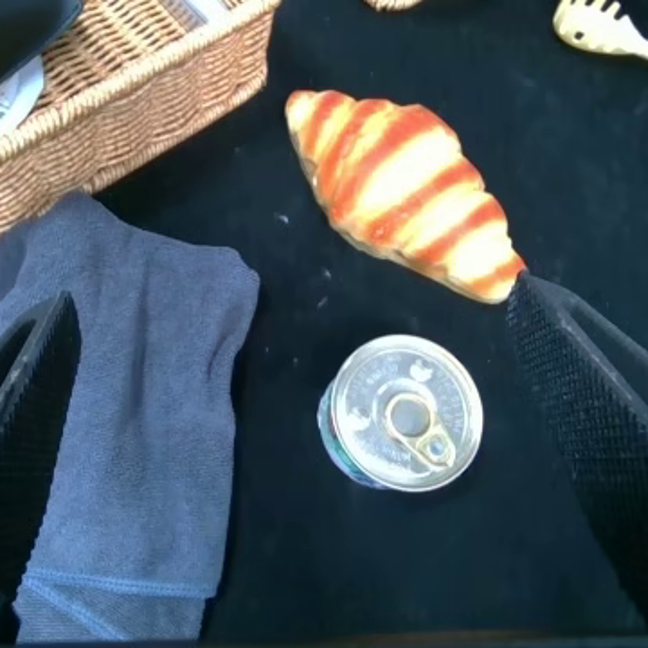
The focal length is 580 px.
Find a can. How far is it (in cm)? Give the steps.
Location: (398, 411)
Endpoints: (399, 335), (399, 490)
Size in pixels = 490 - 335 = 155 px
Physical size ≈ 6.6 cm
Depth = focal length · physical size / size in pixels = 580 · 6.6 / 155 = 24.7 cm
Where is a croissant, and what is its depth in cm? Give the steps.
Location: (411, 207)
Endpoints: (340, 93), (464, 294)
Size in pixels = √((464 - 340)² + (294 - 93)²) = 236 px
Physical size ≈ 12.2 cm
Depth = focal length · physical size / size in pixels = 580 · 12.2 / 236 = 30.0 cm
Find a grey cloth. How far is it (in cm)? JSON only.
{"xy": [123, 569], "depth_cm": 23.4}
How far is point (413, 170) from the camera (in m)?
0.282
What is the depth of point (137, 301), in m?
0.265
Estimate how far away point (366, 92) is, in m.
0.345
